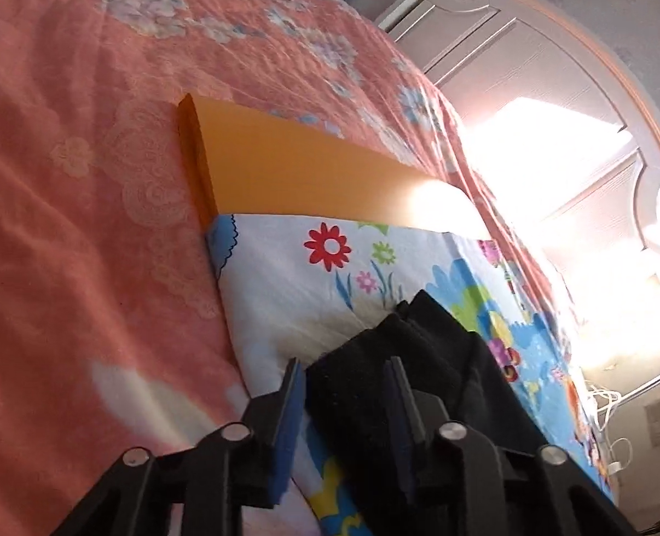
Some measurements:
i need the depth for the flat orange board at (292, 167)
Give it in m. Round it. Somewhere near 0.26 m.
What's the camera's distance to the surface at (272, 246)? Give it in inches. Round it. Looks like 8 in.
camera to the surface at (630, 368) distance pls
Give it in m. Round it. Somewhere near 0.69 m.
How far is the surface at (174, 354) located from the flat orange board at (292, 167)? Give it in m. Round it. Just about 0.18 m.
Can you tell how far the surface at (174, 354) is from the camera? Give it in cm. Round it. The depth is 15 cm.
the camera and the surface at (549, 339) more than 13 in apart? Yes.
